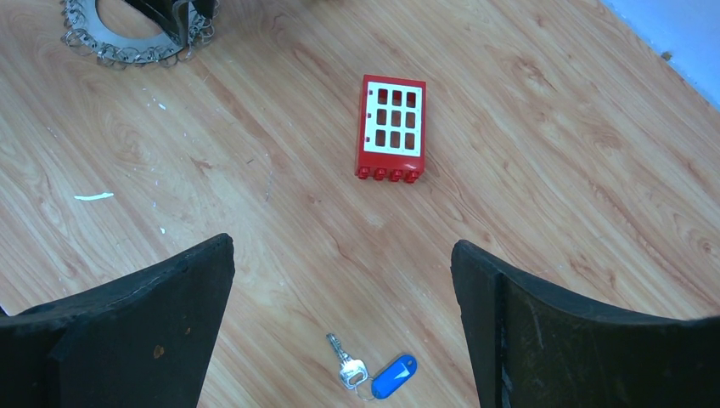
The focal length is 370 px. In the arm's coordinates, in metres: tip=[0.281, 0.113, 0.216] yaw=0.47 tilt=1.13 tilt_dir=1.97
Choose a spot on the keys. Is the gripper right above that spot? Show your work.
Keys: pixel (394, 376)
Going straight down, the gripper lands at: (320, 272)
Error right in the image ≈ 0.068 m
Error up in the image ≈ -0.092 m
Image right, in the arm's axes = (cos(yaw), sin(yaw)) = (cos(0.47), sin(0.47)) = (0.892, 0.453)
Image up, in the arm's axes = (-sin(yaw), cos(yaw)) = (-0.453, 0.892)
Move = error right × image right + error up × image up = 0.068 × (0.892, 0.453) + (-0.092) × (-0.453, 0.892) = (0.102, -0.051) m
Goal = tip + move = (0.281, 0.113) + (0.102, -0.051) = (0.383, 0.062) m
Distance to move = √(0.102² + (-0.051)²) = 0.114 m
Lined up (within 0.02 m)? 0.114 ≥ 0.02, so no
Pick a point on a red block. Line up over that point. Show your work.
Red block: pixel (390, 127)
Going straight down, the gripper lands at: (320, 272)
Error right in the image ≈ 0.063 m
Error up in the image ≈ 0.135 m
Image right, in the arm's axes = (cos(yaw), sin(yaw)) = (cos(0.47), sin(0.47)) = (0.892, 0.453)
Image up, in the arm's axes = (-sin(yaw), cos(yaw)) = (-0.453, 0.892)
Move = error right × image right + error up × image up = 0.063 × (0.892, 0.453) + 0.135 × (-0.453, 0.892) = (-0.005, 0.149) m
Goal = tip + move = (0.281, 0.113) + (-0.005, 0.149) = (0.276, 0.262) m
Distance to move = √((-0.005)² + 0.149²) = 0.149 m
Lined up before moving (within 0.02 m)? 0.149 ≥ 0.02, so no
